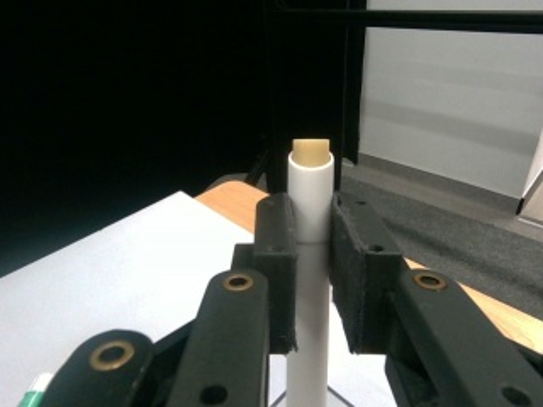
Q1. How far back from the lens is the surface at column 275, row 156?
A1. The surface at column 275, row 156 sits about 1.43m away.

Q2. Compared with the surface at column 484, row 38, is the surface at column 119, row 206 closer to the camera?
A2. yes

Q3. What distance is the surface at column 428, row 161 from the camera at?
A3. Roughly 1.65m from the viewpoint.

Q4. i need the depth for the surface at column 179, row 316
A4. 0.35m.

Q5. What's the camera's distance to the surface at column 438, row 56?
A5. 1.42m, roughly.

